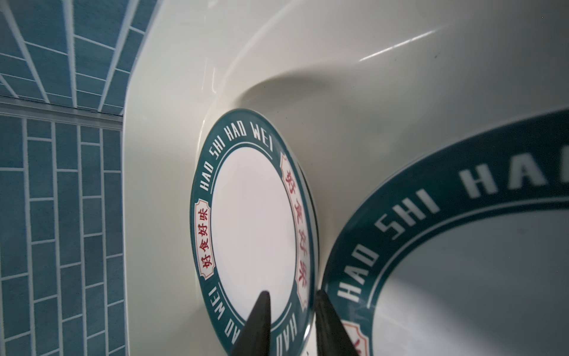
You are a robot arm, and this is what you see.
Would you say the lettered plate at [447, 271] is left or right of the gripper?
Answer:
right
